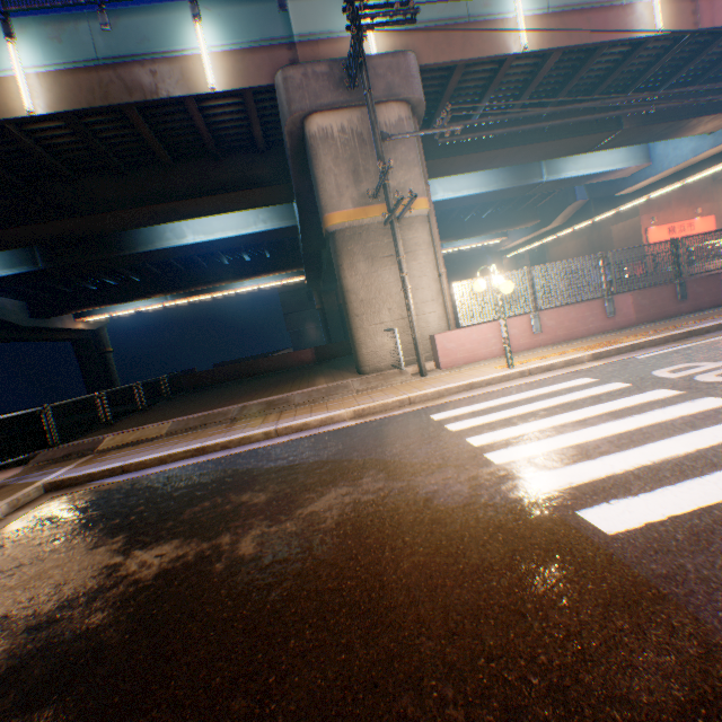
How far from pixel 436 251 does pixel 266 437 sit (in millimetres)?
8000

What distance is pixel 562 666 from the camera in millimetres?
1786

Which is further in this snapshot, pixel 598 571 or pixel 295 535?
pixel 295 535

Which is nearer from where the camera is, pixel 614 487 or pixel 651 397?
pixel 614 487

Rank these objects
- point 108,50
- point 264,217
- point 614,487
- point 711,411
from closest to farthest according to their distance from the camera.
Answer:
point 614,487
point 711,411
point 108,50
point 264,217

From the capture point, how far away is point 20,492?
6484 mm

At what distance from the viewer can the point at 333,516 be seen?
3729 millimetres

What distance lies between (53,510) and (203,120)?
11883mm

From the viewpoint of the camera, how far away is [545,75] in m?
13.7

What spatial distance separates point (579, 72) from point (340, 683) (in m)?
19.0

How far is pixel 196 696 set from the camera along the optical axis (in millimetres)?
2037

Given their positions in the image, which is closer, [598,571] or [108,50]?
[598,571]

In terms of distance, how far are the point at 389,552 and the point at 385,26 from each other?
1169 centimetres

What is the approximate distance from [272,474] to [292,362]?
14.9 meters

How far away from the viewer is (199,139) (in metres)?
13.0

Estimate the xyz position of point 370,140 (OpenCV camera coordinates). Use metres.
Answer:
(0.28, -6.52, 10.67)

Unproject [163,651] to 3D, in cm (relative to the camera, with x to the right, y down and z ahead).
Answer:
(-132, 194, 241)

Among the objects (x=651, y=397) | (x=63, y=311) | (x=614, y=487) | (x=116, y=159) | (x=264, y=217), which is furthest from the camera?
(x=63, y=311)

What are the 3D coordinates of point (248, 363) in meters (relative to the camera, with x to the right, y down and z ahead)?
(-6.11, 0.15, 19.66)

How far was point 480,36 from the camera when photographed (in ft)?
38.2

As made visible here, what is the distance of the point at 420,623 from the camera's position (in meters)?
2.21

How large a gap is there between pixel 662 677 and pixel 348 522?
7.94 feet

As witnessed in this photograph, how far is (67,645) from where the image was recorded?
2.66 m
